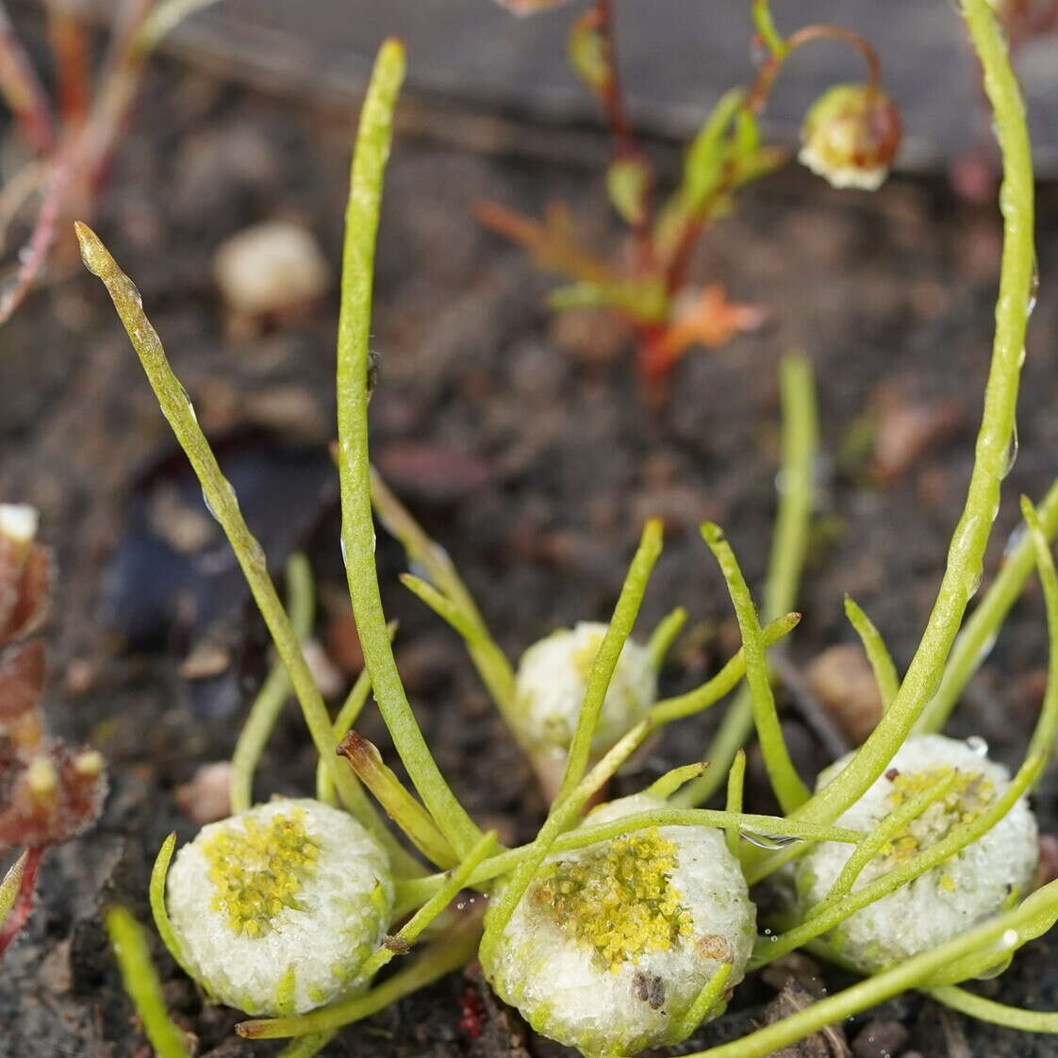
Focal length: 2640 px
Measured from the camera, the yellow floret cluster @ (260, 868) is 0.079 m away.
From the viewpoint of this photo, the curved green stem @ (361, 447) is 0.076 m away.
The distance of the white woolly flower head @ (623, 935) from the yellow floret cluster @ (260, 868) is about 0.011 m.
